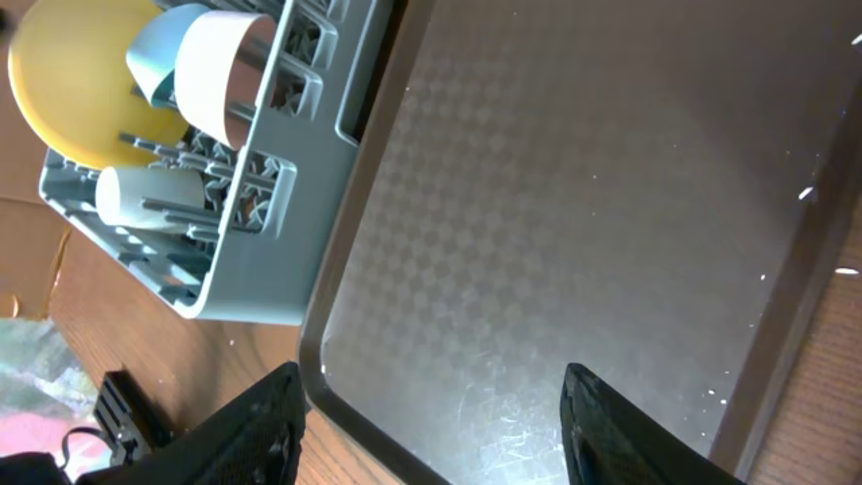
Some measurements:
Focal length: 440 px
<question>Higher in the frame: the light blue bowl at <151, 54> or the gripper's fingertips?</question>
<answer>The light blue bowl at <151, 54>.</answer>
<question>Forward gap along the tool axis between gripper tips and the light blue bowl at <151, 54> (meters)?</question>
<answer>About 0.359 meters.</answer>
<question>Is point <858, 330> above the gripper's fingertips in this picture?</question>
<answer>Yes.</answer>
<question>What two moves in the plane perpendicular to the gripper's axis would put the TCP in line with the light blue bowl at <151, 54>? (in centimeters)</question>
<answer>Left 25.6 centimeters and up 6.2 centimeters.</answer>
